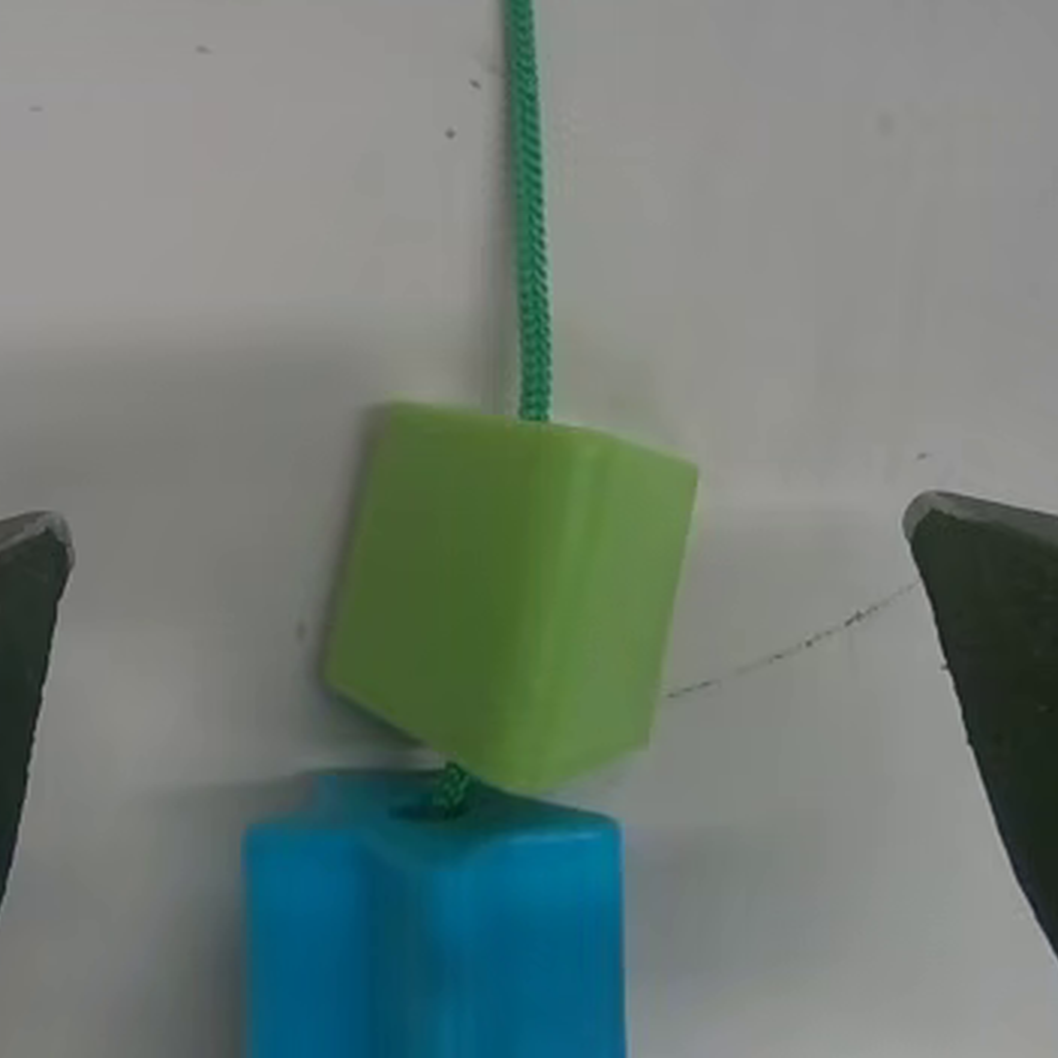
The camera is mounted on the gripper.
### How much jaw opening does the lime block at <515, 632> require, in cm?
Just about 3.1 cm.

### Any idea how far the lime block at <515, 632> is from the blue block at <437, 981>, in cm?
Somewhere around 2.8 cm.

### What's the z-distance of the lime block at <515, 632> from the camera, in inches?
Looks like 3.9 in.

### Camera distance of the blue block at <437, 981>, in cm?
Roughly 9.4 cm.

